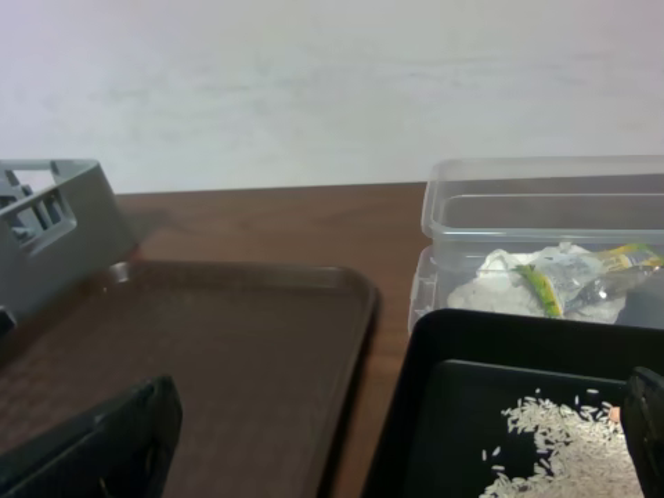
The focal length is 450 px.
- how much do we shift the wrist sideways to center the fingers on the black tray at x=486, y=357
Measure in metres.
= right 0.066
- gripper pushed 0.09 m where it points... still short of the black tray at x=486, y=357? Reply YES or NO.
= YES.
